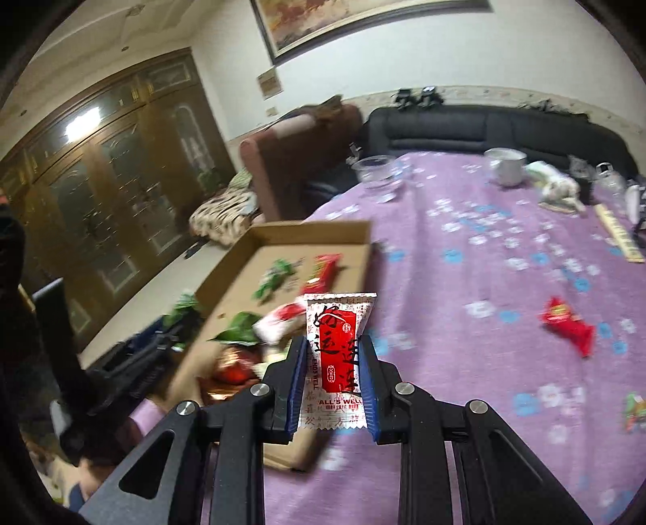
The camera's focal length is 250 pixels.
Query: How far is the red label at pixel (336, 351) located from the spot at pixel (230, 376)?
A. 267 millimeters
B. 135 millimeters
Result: B.
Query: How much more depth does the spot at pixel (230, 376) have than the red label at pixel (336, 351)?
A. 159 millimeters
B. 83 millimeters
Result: B.
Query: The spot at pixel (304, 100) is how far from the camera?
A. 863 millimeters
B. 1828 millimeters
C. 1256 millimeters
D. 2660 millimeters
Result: B.
